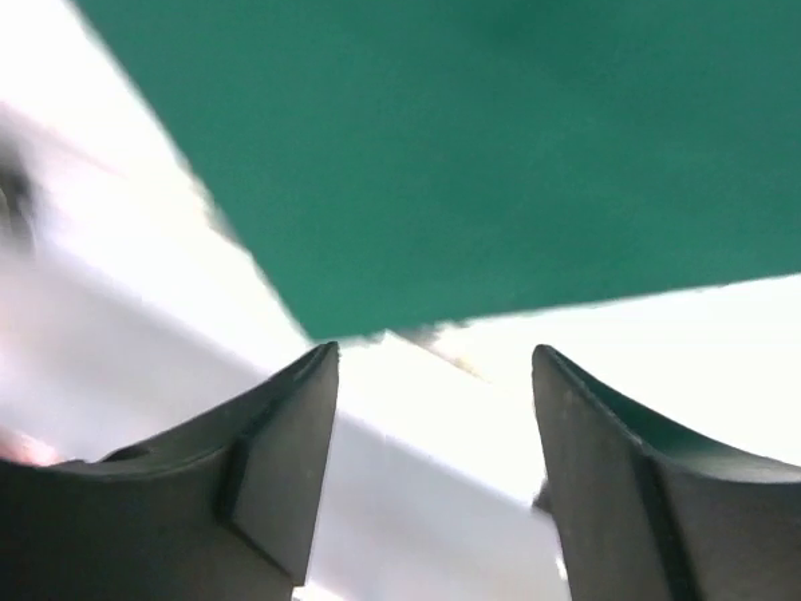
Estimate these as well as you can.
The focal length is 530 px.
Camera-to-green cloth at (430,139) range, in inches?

Its depth is about 9.4 inches.

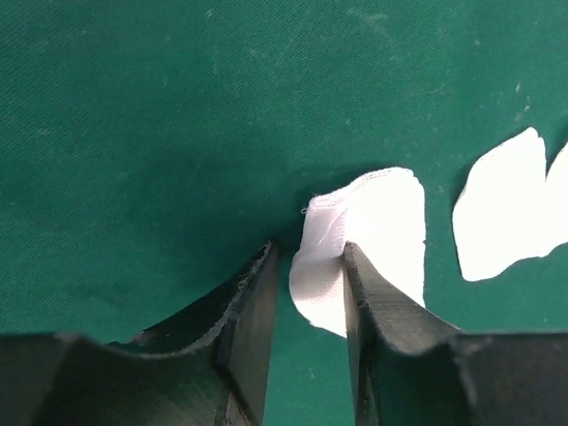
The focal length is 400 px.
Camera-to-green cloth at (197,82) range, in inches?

Its depth is about 4.3 inches.

